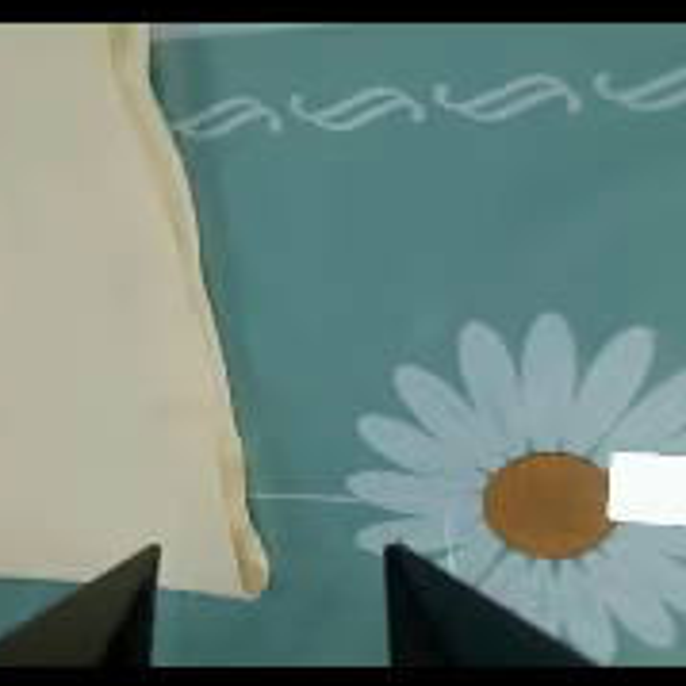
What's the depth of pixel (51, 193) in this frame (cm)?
Approx. 24.3cm
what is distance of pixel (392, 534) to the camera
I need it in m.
Approx. 0.279m
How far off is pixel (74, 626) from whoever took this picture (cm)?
Approx. 14.1cm
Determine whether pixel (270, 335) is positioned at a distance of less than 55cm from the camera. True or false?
True
